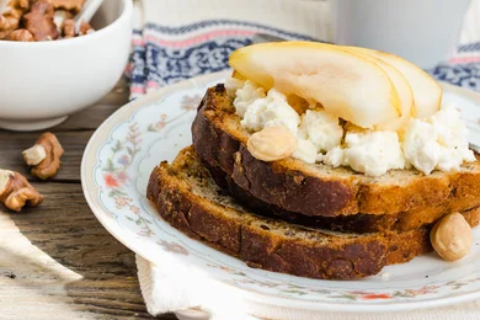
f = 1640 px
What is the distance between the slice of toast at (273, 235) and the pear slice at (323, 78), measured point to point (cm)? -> 5.9 cm.
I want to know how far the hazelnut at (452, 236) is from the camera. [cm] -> 56.6 cm.
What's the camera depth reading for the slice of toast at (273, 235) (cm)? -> 55.9 cm.
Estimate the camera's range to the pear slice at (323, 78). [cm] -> 57.9 cm.
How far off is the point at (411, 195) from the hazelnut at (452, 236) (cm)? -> 2.0 cm.
